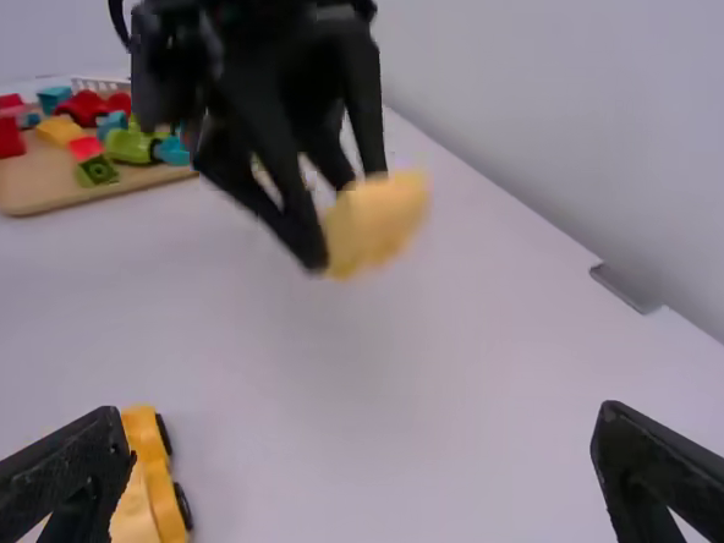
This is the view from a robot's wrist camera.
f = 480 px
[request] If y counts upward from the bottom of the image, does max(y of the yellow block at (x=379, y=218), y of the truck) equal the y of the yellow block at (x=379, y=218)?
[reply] yes
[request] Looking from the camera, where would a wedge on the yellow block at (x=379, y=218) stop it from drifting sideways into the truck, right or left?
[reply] left
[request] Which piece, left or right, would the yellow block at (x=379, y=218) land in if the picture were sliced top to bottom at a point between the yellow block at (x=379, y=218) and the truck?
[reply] right
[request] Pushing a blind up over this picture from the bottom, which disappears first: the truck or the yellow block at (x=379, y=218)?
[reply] the truck
